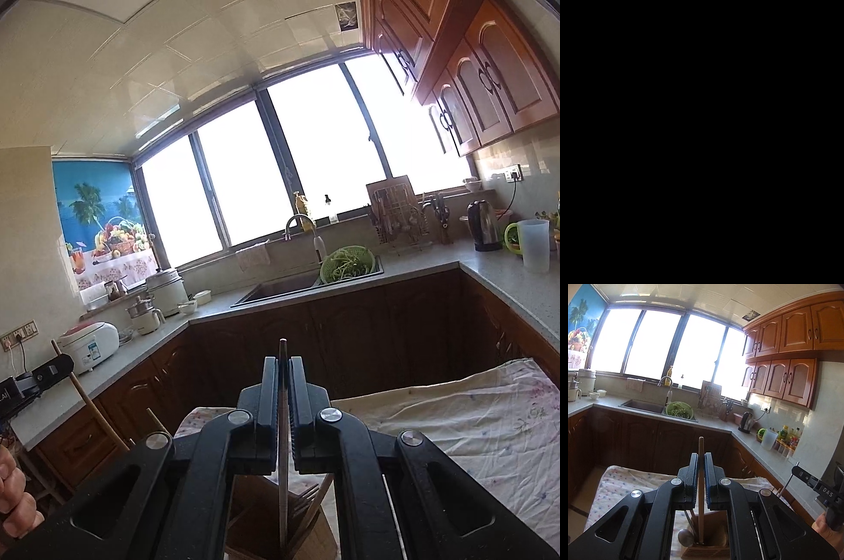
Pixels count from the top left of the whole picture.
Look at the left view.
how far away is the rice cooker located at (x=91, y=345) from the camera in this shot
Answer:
103.0 centimeters.
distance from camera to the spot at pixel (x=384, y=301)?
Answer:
109.9 centimeters.
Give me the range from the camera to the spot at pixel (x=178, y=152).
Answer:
201.2 centimeters.
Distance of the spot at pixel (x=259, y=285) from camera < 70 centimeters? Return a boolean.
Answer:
False
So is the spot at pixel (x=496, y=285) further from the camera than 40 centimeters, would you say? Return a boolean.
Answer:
True
